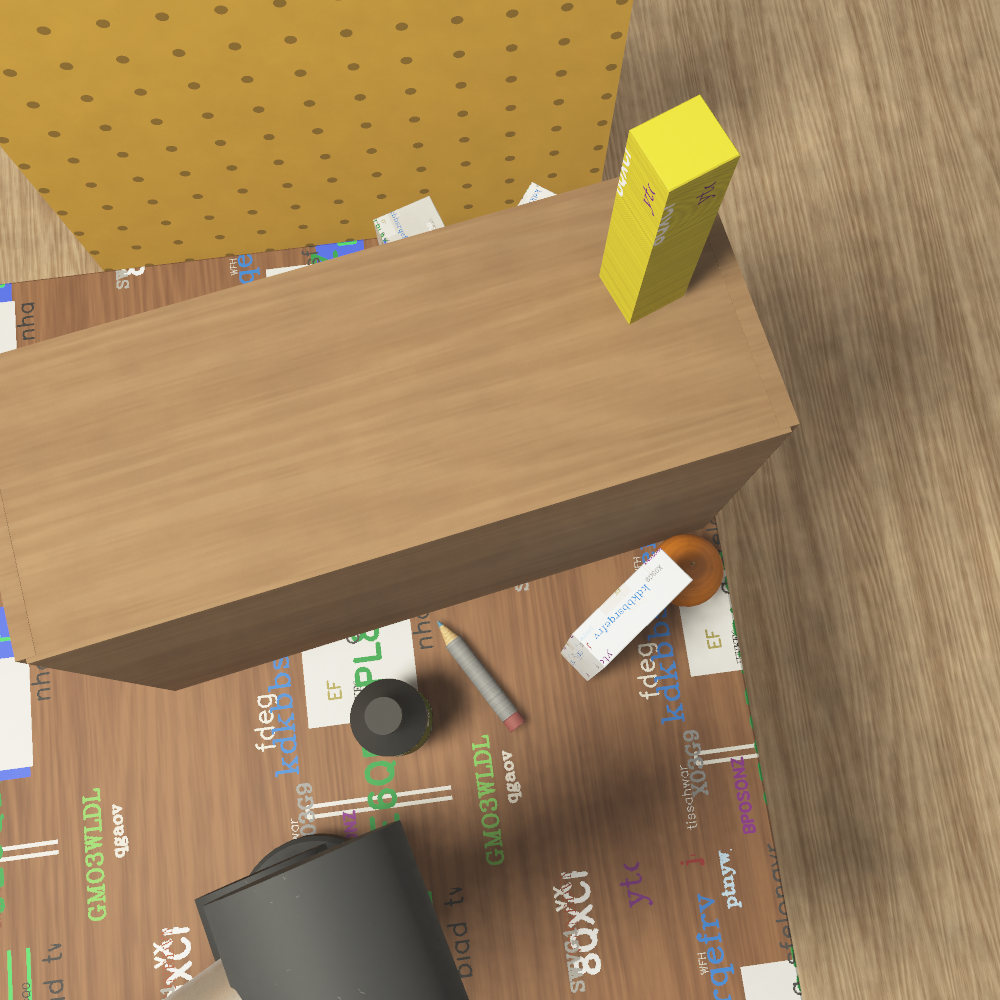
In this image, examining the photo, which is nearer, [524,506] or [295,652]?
[524,506]

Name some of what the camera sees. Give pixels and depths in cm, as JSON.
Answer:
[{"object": "box", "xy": [625, 614], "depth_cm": 86.1}, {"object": "bottle", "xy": [391, 718], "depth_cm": 88.9}]

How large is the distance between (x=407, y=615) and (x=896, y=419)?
1216 millimetres

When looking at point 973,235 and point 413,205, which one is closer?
point 413,205

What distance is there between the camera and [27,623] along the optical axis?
2.331 ft

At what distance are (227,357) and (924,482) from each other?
1.467 meters

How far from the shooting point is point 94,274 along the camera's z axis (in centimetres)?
111.9

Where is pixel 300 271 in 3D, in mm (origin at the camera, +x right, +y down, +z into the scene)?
(-138, -158, 764)

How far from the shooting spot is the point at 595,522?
0.845 metres

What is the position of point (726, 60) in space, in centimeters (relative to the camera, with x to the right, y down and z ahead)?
(42.5, -82.4, 207.8)

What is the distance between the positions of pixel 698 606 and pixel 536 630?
0.507ft

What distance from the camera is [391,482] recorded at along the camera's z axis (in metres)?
0.731

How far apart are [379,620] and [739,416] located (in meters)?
0.402

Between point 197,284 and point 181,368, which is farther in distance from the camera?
point 197,284

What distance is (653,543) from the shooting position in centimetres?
105.6

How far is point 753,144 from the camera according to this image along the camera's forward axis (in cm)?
203.9

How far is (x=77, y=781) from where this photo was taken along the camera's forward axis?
3.311 ft

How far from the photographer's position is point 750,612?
184.9cm
